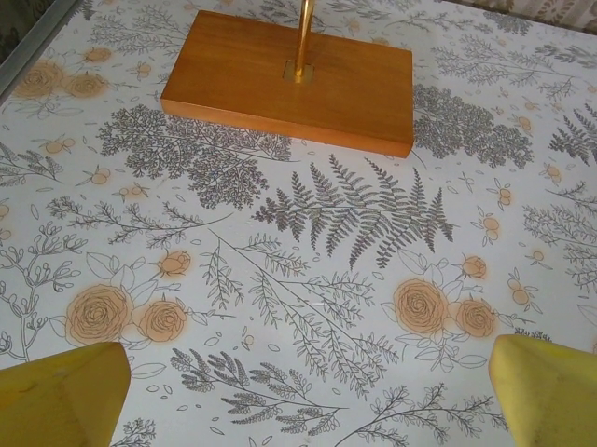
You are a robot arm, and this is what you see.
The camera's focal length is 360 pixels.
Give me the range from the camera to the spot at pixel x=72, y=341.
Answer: ~22.2 centimeters
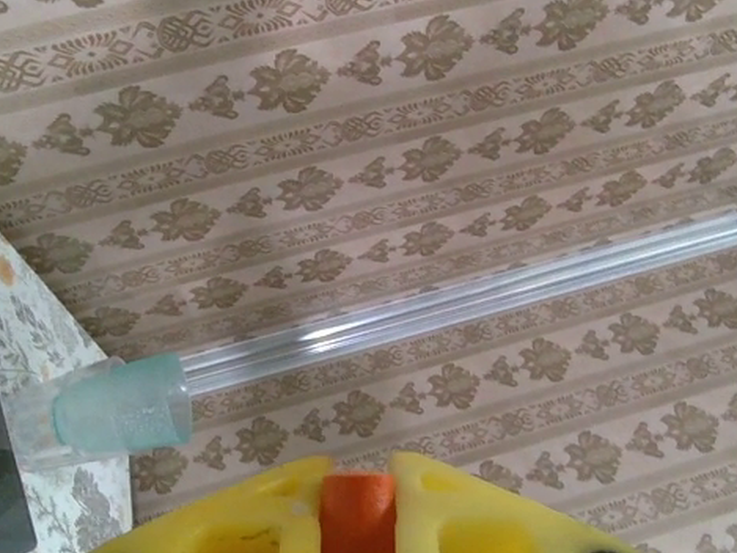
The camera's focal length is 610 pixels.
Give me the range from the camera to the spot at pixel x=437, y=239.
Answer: ~79.2 centimeters
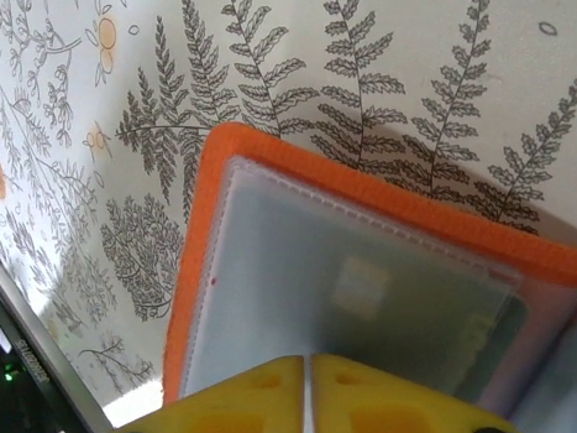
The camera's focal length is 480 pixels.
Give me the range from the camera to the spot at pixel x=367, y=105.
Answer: ~10.4 centimeters
